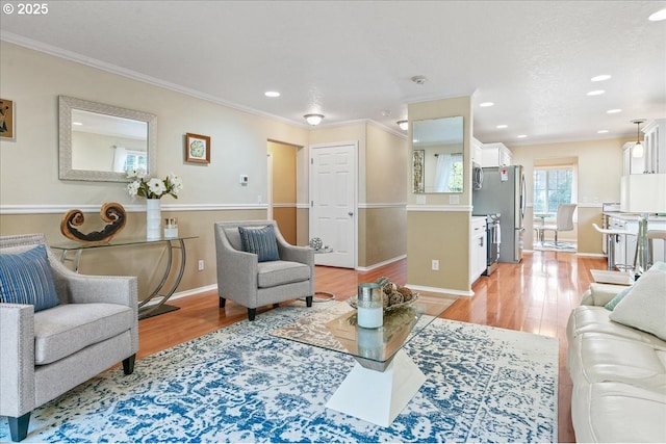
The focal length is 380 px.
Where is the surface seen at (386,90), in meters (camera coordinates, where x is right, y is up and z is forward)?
(0.59, 1.45, 4.20)

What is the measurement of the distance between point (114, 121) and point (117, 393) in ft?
8.26

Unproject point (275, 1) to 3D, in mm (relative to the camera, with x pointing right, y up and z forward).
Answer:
(-355, 1358, 2340)

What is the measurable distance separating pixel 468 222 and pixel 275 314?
237 centimetres

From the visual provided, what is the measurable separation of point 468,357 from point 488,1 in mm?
2267

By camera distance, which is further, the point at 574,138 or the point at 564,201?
the point at 564,201

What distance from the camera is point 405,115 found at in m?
5.40

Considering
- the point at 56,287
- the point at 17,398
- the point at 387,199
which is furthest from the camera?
the point at 387,199

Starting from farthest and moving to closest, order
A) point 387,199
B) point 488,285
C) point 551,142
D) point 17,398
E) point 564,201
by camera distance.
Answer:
point 564,201 > point 551,142 > point 387,199 > point 488,285 > point 17,398

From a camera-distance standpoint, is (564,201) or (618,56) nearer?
(618,56)

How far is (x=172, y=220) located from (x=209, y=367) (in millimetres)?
1803

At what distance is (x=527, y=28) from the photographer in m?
2.68

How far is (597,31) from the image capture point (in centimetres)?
272

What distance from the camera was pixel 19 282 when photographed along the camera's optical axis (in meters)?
1.99

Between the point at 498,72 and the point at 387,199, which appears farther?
the point at 387,199

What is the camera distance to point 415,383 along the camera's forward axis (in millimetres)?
2105

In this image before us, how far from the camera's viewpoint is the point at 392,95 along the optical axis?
436 centimetres

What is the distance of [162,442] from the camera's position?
1652 mm

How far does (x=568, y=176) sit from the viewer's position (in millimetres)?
10031

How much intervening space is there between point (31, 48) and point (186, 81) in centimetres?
126

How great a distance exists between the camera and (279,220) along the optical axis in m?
6.59

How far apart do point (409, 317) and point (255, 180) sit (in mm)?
3512

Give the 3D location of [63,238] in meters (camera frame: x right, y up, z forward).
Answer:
(-2.28, -0.14, 3.22)
